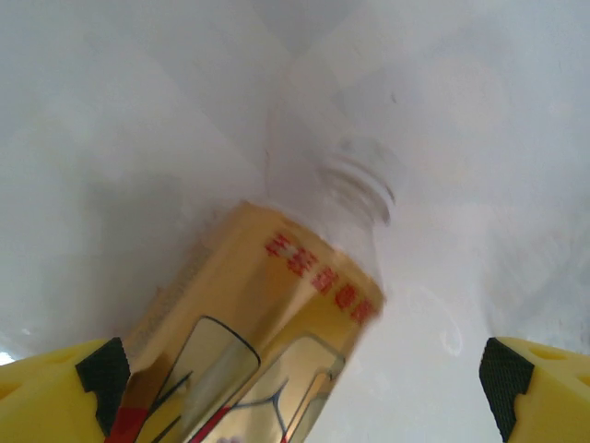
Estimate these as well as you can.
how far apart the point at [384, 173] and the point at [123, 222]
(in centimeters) Approximately 11.9 cm.
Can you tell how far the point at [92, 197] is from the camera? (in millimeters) That's 130 mm.
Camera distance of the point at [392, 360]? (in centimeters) The point at [392, 360] sits about 18.7 cm away.
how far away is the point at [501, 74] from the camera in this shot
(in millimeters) 207 mm.
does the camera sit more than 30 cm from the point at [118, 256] No
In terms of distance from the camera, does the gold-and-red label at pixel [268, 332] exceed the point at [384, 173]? No
